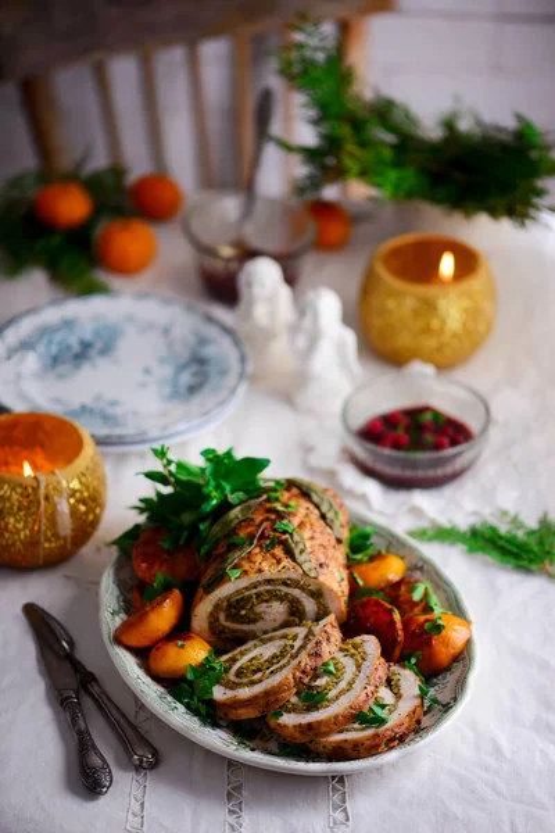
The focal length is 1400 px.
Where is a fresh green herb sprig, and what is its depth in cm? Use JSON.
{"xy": [196, 496], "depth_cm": 106.0}
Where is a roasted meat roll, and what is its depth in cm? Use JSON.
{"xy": [274, 567], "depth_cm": 99.5}
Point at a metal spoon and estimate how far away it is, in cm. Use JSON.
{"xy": [251, 181], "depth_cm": 153.1}
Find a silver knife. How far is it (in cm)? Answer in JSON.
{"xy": [71, 704], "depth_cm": 99.7}
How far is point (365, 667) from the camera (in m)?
0.955
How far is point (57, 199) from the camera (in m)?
1.526
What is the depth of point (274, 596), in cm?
100.3
